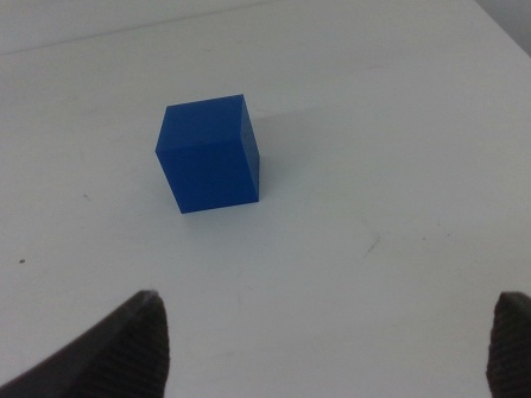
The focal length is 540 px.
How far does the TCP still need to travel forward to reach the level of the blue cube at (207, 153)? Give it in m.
0.201 m.

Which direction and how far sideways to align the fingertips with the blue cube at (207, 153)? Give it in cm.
6.2 cm to the left.

